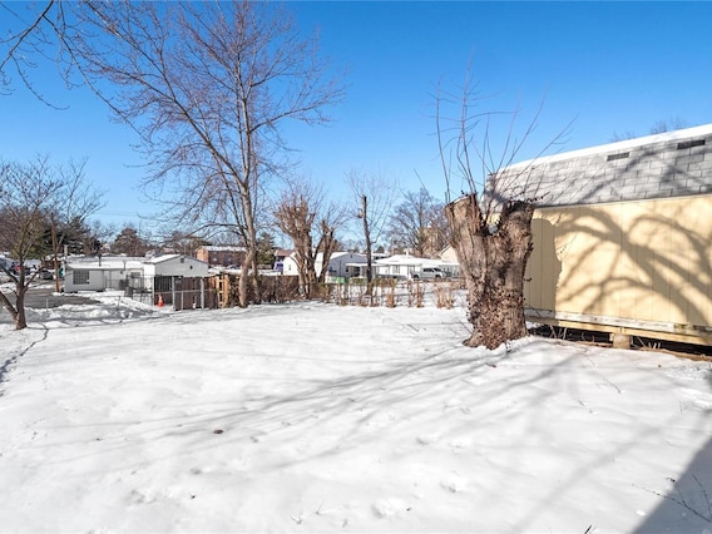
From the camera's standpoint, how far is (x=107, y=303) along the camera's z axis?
1994 centimetres

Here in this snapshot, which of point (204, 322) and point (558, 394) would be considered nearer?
point (558, 394)

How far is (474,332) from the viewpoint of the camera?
22.2ft

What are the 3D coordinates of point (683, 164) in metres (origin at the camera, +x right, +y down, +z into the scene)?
(4.46, -1.39, 5.95)

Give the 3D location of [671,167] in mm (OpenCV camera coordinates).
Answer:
(4390, -1387, 6088)

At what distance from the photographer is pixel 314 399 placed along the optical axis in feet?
15.0

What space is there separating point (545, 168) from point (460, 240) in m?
2.30

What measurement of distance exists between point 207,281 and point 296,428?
15.6 meters

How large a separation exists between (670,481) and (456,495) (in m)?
1.34

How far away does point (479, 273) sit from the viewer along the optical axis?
6.71 m

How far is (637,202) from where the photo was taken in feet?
20.3

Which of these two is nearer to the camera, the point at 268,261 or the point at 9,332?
the point at 9,332

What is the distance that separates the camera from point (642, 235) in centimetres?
618

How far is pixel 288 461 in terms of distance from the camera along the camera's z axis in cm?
315

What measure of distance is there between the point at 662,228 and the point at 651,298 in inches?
38.9

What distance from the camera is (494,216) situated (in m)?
7.85

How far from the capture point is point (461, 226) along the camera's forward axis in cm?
683

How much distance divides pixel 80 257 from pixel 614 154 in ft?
134

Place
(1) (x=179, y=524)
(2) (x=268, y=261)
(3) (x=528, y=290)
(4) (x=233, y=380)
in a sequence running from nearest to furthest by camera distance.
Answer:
(1) (x=179, y=524) → (4) (x=233, y=380) → (3) (x=528, y=290) → (2) (x=268, y=261)

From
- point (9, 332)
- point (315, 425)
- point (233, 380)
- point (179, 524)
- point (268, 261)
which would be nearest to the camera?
point (179, 524)

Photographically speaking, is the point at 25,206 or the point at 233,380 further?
the point at 25,206

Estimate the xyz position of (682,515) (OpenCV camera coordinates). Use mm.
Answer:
(1759, 1341, 2356)

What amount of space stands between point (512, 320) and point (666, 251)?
7.28 ft
